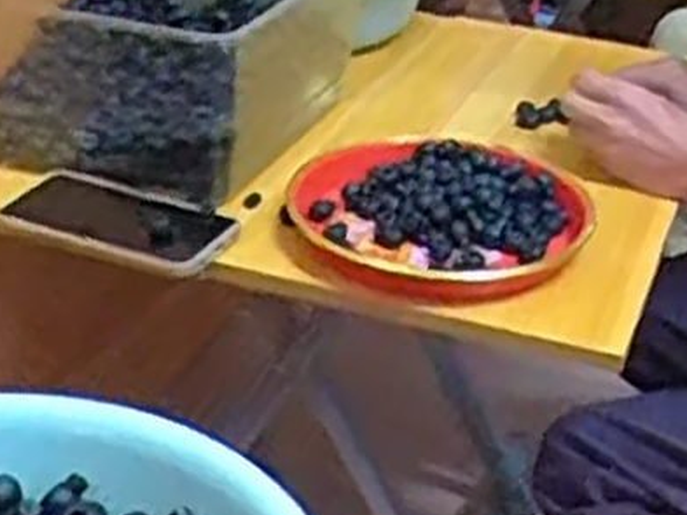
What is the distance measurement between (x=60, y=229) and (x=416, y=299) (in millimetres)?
268

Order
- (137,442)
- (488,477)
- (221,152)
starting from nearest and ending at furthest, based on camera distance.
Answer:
1. (137,442)
2. (221,152)
3. (488,477)

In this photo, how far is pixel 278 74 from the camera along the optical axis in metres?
1.127

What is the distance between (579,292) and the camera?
112.3cm

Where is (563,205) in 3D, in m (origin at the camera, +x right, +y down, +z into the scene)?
(0.164, -0.039, 0.946)

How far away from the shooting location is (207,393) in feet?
3.750

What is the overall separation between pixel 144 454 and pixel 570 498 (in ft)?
1.789

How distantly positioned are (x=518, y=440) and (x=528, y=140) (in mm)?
390

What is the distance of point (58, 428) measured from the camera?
590 millimetres

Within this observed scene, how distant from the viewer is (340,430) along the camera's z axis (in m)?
1.144

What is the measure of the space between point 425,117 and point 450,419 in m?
0.324

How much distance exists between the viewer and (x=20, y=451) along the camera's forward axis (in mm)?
594

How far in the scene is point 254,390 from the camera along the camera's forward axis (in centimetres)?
113.6

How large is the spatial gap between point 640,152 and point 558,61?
0.260m

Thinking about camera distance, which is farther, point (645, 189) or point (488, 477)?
point (488, 477)

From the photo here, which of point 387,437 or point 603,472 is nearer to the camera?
point 603,472

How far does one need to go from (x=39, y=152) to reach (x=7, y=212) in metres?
0.080

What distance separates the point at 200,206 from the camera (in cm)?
96.6

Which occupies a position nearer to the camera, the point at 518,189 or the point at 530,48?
the point at 518,189

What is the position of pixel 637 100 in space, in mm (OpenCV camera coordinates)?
(228, -122, 979)

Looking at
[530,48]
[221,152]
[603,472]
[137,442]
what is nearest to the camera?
[137,442]

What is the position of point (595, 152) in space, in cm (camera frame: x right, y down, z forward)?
(19.9, -8.3, 100.3)

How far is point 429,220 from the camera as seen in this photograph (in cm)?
92.4
